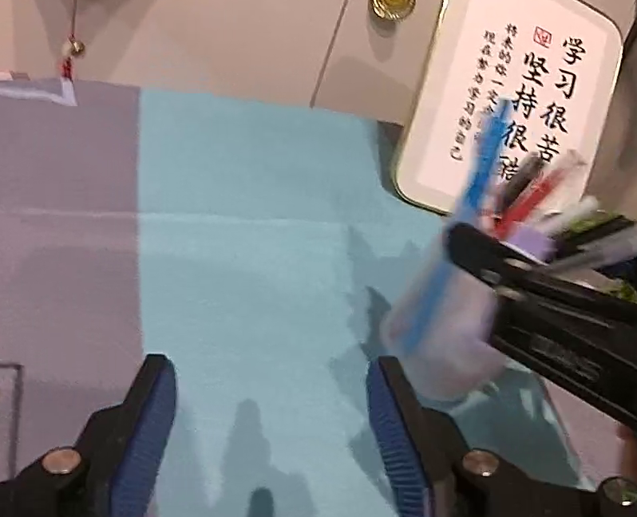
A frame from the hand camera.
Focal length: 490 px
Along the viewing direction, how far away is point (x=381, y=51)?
0.673 metres.
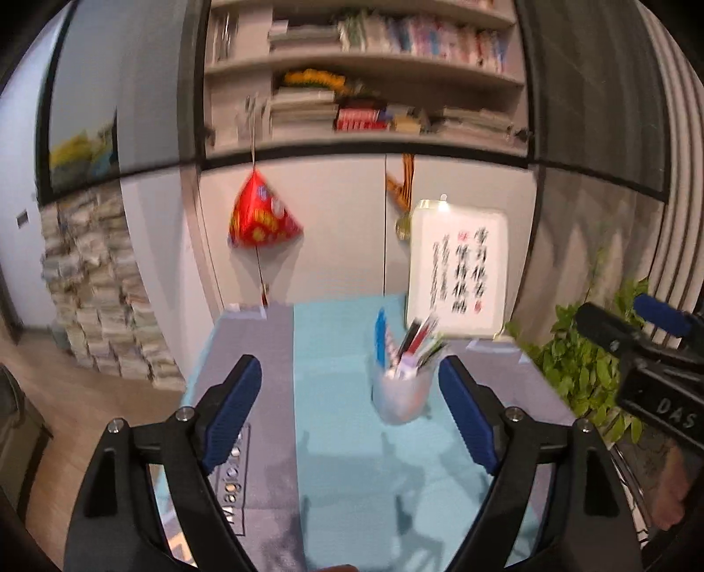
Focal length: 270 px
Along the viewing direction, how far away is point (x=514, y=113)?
0.682 metres.
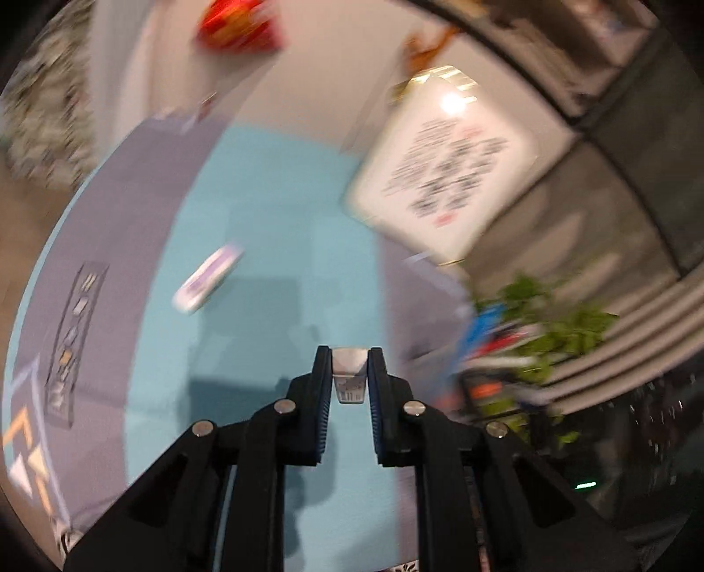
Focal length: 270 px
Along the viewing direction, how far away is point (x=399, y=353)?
0.293 metres.
